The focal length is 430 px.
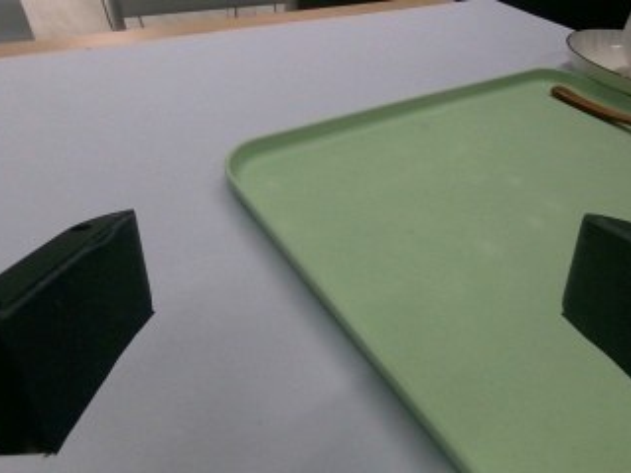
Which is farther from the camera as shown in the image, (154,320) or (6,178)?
(6,178)

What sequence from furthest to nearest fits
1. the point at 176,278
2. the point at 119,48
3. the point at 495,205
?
the point at 119,48 → the point at 495,205 → the point at 176,278

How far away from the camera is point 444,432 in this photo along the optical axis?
156 mm

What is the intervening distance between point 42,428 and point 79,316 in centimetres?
1.7

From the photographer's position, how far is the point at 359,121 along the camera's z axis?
0.325 m

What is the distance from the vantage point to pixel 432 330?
0.644ft

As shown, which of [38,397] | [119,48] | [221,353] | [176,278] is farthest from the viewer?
[119,48]

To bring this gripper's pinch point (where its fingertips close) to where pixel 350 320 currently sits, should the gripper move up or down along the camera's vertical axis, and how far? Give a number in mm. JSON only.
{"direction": "down", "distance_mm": 35}

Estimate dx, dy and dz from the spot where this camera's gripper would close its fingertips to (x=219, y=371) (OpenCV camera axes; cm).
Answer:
(-5.2, 5.3, 6.5)

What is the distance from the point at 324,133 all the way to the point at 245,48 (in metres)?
0.193

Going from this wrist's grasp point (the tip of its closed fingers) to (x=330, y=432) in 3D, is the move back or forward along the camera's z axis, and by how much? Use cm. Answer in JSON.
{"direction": "forward", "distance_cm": 4.9}

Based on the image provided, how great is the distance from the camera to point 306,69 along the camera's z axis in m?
0.408

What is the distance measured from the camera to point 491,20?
0.581 metres

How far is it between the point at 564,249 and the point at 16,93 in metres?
0.403

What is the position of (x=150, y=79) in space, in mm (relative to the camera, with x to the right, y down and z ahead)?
(-141, -135, 371)

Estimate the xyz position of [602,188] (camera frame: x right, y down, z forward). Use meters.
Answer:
(0.200, -0.034, 0.291)

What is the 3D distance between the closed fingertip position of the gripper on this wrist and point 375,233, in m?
0.132

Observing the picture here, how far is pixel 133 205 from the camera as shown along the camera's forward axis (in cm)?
24.7

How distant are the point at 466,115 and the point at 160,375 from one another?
0.306 m

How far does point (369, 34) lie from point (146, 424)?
1.550 feet

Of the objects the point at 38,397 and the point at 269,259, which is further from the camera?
the point at 269,259

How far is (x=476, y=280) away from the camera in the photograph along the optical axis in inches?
8.67

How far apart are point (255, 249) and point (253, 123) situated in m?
0.136

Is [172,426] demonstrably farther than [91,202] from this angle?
No

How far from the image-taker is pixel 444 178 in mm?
286

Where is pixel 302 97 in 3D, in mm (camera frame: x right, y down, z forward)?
(-11, -119, 366)

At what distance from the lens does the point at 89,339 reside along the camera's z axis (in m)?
0.073
